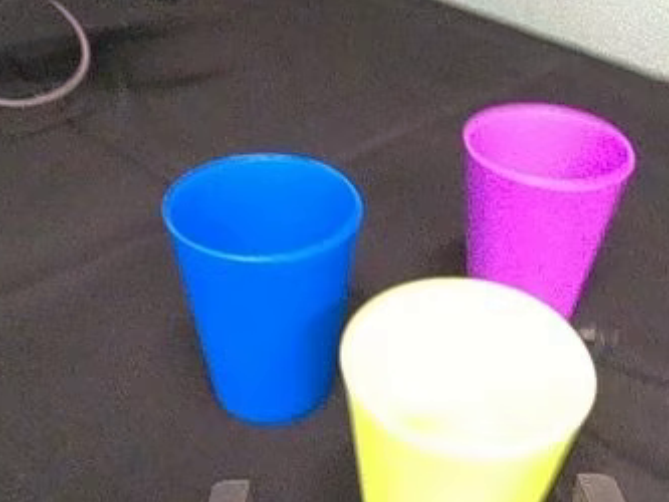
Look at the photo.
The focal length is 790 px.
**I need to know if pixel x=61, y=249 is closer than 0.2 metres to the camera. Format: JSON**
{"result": false}

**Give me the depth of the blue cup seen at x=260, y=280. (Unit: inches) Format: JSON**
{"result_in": 9.4}

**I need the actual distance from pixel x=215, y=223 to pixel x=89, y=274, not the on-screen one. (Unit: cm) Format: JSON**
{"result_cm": 10.3}

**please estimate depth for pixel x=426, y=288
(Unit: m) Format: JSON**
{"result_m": 0.224}

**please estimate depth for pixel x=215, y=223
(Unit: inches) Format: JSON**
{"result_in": 11.3}

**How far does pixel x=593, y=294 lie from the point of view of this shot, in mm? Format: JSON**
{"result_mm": 353}

